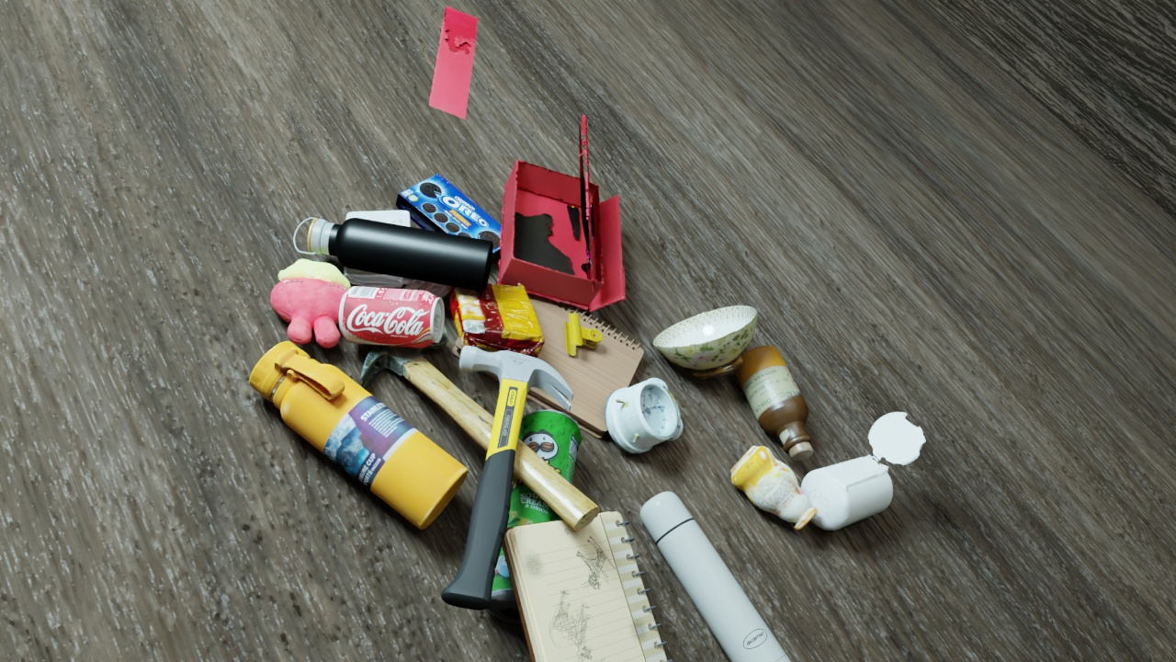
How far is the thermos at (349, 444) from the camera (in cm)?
85.3
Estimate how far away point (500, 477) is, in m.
0.797
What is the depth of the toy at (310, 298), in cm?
95.6
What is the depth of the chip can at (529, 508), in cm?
87.6
